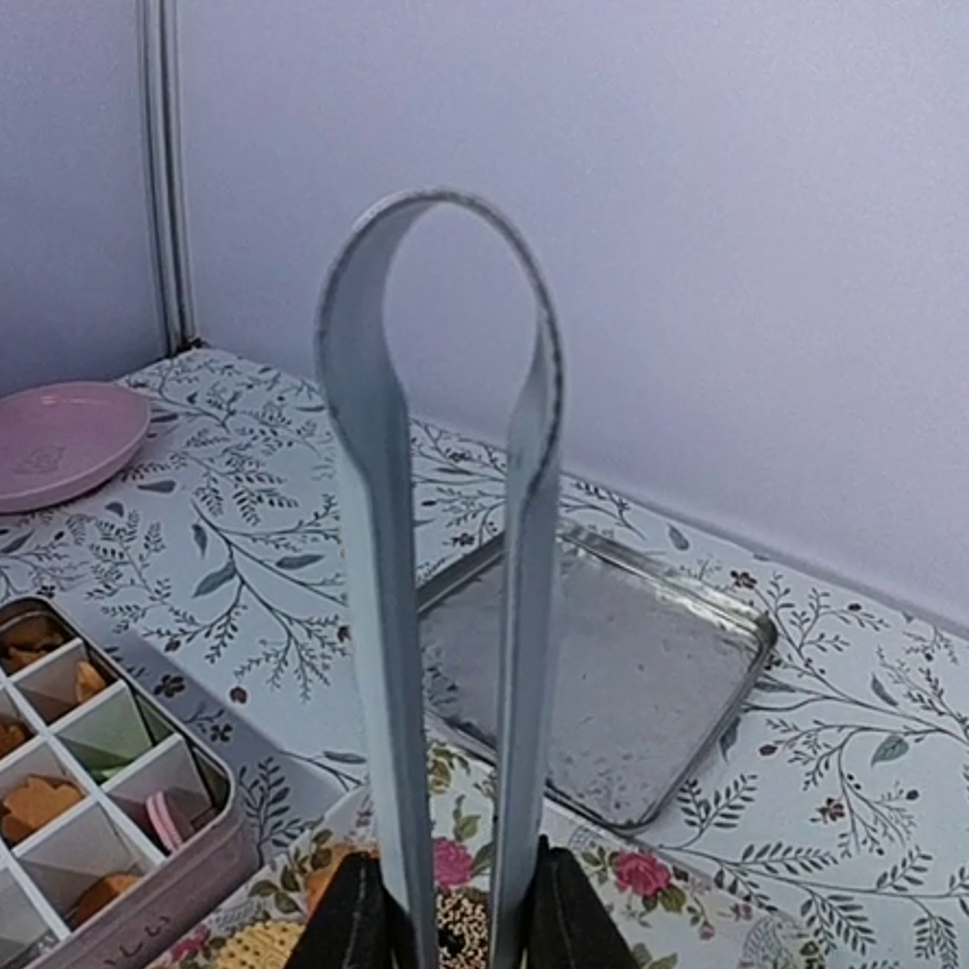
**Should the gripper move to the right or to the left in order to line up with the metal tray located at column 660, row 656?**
right

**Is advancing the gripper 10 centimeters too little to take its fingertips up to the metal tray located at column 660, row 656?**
yes

